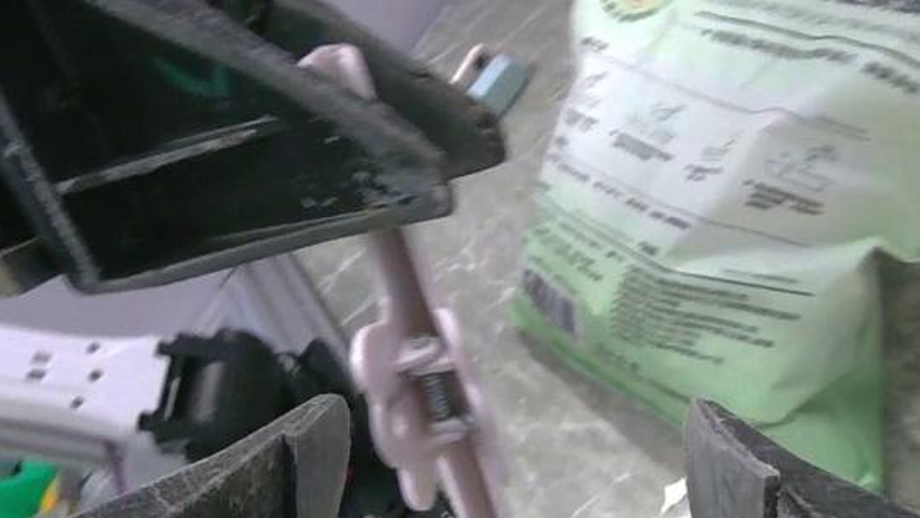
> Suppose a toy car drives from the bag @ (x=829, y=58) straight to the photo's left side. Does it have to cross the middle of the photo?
Yes.
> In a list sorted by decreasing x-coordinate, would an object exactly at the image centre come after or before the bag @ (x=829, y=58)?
After.
